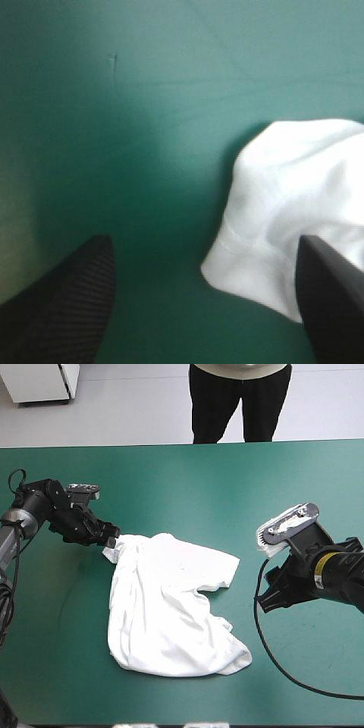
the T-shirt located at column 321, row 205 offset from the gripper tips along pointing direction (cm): 2.5
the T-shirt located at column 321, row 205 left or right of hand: right
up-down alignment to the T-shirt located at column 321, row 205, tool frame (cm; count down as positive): -0.7
